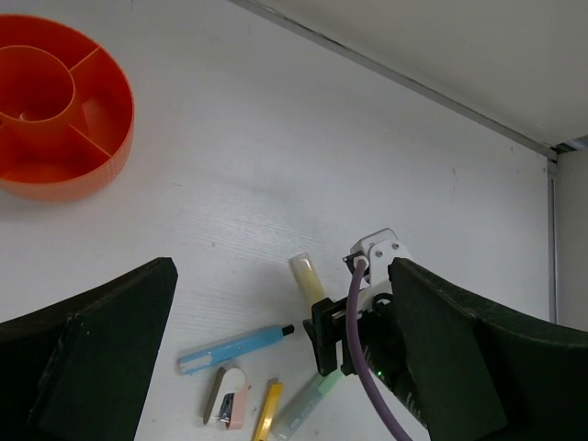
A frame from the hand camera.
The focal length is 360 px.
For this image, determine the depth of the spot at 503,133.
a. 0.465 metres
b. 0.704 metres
b.
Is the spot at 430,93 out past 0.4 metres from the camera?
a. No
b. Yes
b.
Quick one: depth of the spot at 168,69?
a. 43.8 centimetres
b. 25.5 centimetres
a.
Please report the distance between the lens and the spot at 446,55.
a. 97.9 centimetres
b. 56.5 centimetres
b.
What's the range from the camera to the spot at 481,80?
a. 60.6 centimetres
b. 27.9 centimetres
a.
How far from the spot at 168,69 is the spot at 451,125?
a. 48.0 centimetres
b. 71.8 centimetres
a.
